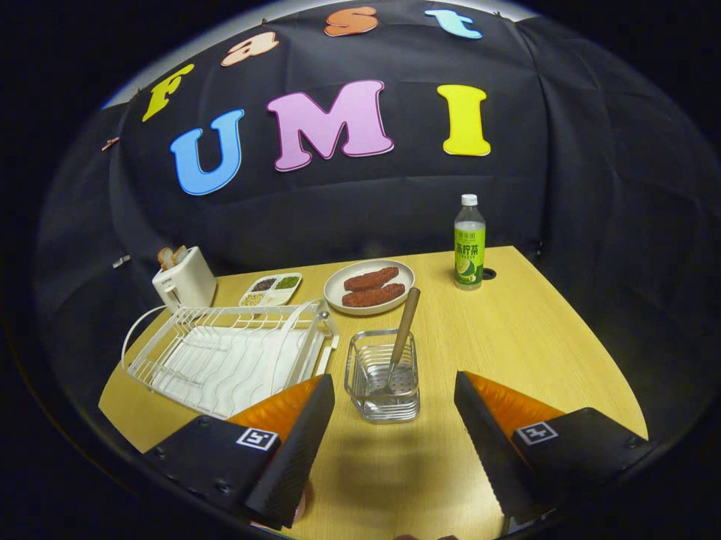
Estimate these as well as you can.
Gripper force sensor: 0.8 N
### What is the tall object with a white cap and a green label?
A drink bottle

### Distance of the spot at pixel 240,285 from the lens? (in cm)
69.9

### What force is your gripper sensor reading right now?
My gripper force sensor is reading 0.8 N.

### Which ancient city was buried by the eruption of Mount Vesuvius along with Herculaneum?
Pompeii

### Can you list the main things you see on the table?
Toaster, divided dish, plate of food, bottle, dish rack, wire basket with a utensil

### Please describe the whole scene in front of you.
A light wooden table stands against a black cloth backdrop decorated with large colorful letters. On it are several kitchen items, including a white rack, a metal basket, a plate of food and a bottle. My two dark gripper fingers with orange parts reach in from the bottom.

